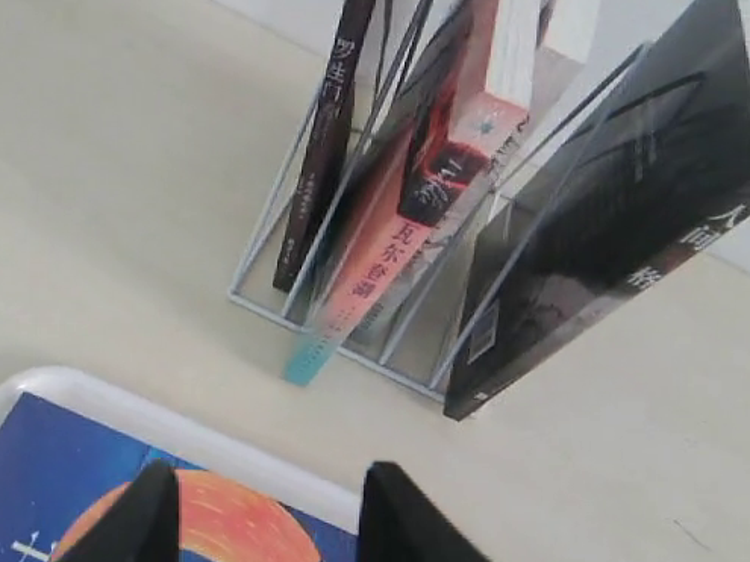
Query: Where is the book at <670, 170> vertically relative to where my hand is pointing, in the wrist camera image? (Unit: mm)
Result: 21 millimetres up.
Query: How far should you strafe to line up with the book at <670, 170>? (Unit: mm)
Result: 163 millimetres to the right.
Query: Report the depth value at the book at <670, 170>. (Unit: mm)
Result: About 308 millimetres.
